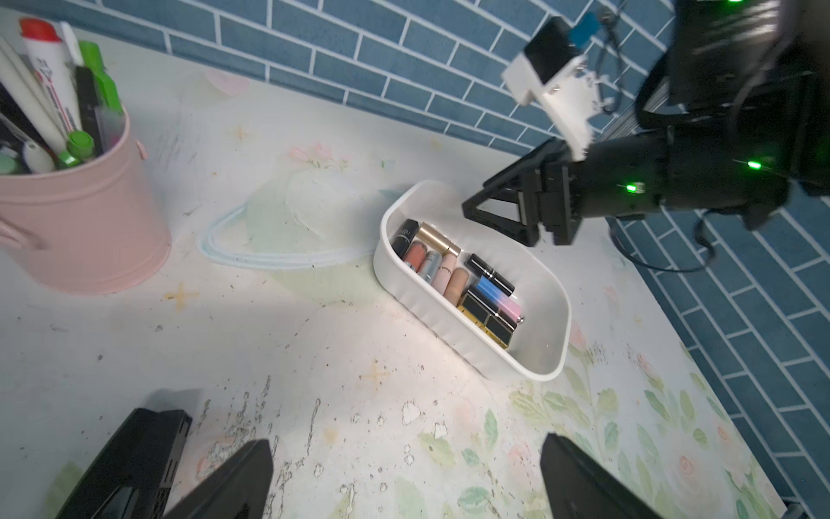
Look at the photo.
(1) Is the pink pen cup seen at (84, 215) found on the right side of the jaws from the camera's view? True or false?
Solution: false
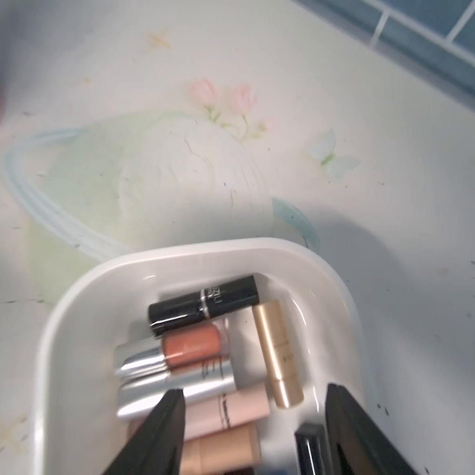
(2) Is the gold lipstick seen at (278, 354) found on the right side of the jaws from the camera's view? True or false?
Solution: true
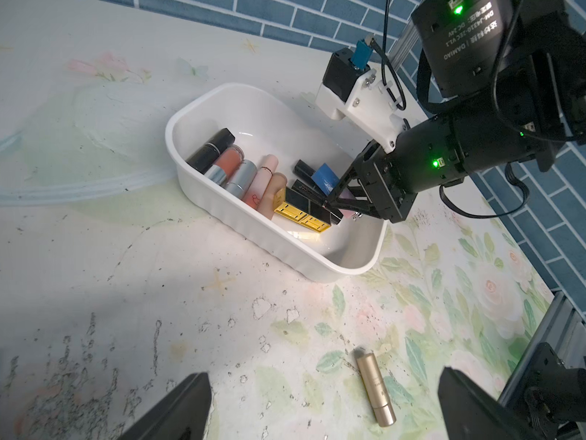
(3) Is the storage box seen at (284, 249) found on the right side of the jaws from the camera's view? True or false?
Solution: false
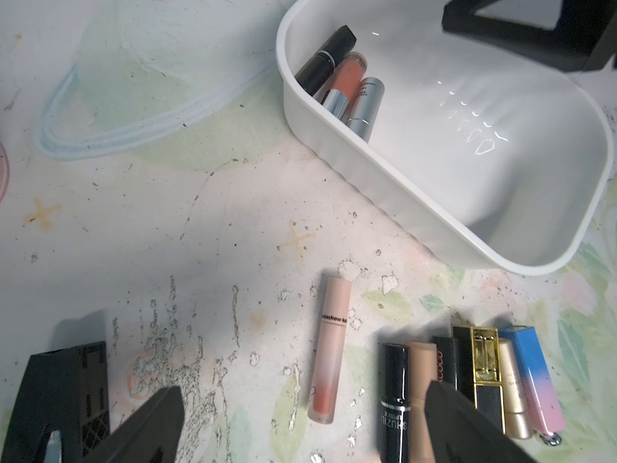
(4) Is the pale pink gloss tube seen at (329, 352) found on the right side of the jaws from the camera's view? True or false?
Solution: true
